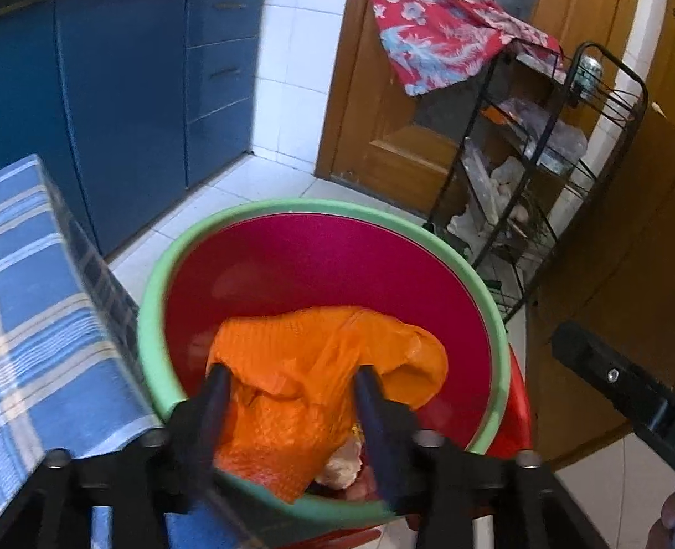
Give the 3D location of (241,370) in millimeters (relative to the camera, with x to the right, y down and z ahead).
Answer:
(-33, 33, 112)

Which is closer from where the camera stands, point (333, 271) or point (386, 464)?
point (386, 464)

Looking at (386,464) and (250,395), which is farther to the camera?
(250,395)

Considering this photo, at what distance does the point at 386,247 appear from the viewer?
0.307 meters

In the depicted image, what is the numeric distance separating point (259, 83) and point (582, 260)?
3.996ft

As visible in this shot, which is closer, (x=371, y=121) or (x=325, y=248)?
(x=325, y=248)

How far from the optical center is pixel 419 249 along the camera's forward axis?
294 millimetres

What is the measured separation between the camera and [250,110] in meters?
1.167

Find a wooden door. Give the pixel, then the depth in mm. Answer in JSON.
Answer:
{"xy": [391, 149], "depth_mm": 1145}

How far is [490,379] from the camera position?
0.713 ft

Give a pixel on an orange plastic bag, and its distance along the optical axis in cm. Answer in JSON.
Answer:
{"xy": [303, 348], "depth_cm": 12.2}

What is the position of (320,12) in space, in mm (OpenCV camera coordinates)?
(-23, -861, 883)

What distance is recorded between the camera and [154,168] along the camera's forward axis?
831 mm

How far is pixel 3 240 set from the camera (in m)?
0.156

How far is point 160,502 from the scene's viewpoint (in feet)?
0.185

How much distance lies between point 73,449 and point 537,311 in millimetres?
1157

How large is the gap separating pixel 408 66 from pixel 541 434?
3.265ft

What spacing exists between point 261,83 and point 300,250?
3.580ft

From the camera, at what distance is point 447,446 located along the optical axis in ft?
0.243
